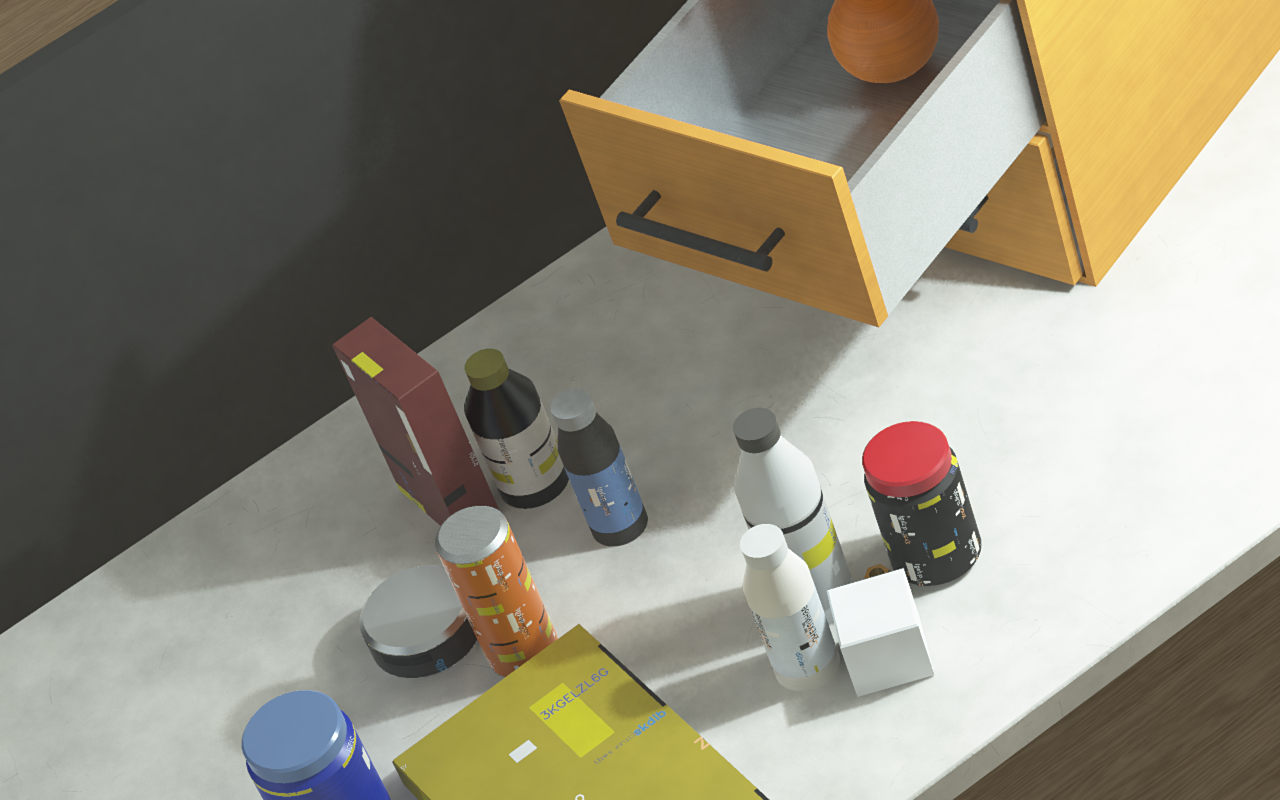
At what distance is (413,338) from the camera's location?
115.92 inches

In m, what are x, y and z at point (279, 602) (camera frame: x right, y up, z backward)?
(-0.270, -0.151, -2.641)

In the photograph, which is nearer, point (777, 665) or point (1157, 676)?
point (777, 665)

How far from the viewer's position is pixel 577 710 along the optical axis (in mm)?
2449

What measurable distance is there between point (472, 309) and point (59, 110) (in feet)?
1.51

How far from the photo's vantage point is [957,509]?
243.4 cm

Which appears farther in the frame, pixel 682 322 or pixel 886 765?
pixel 682 322

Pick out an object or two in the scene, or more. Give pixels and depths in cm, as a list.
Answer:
- box (413, 422): 253.8 cm

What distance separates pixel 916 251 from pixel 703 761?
38.3cm

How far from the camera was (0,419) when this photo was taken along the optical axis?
2748 millimetres

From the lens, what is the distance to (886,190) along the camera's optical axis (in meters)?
2.40

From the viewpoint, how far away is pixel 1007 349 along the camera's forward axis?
2.62 meters

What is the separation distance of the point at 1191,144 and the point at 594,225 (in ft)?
1.80

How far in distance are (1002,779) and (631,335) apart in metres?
0.91

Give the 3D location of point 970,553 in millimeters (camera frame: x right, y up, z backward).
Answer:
(231, -107, -2465)

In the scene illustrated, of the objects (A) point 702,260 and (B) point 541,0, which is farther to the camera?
(B) point 541,0

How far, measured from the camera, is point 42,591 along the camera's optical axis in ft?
9.37

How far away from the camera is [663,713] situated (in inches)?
95.52
